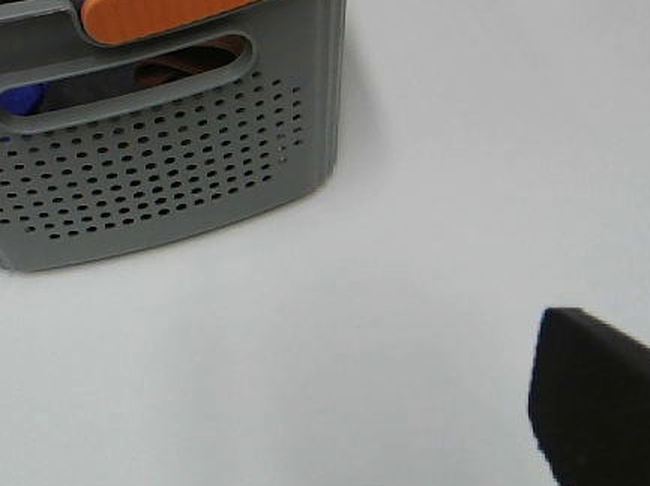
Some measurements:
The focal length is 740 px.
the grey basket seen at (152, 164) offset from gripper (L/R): Left: 0.040 m.
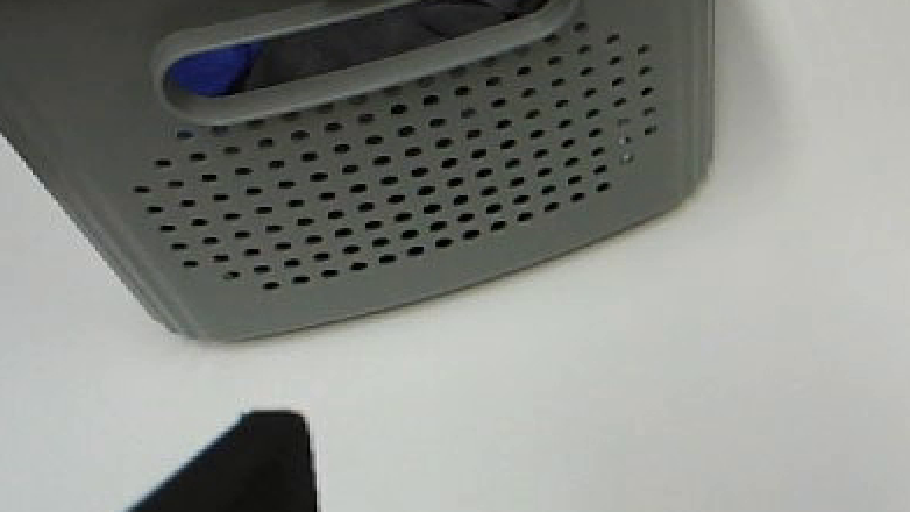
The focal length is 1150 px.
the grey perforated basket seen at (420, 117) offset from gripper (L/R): Left: 0.060 m.
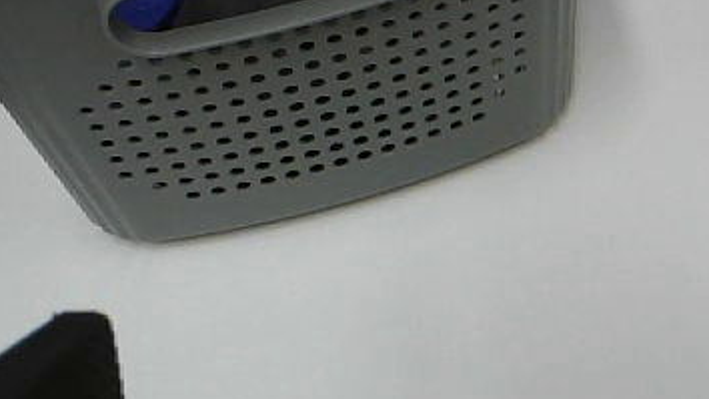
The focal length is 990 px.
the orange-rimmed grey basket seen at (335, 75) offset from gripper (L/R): Left: 0.047 m.
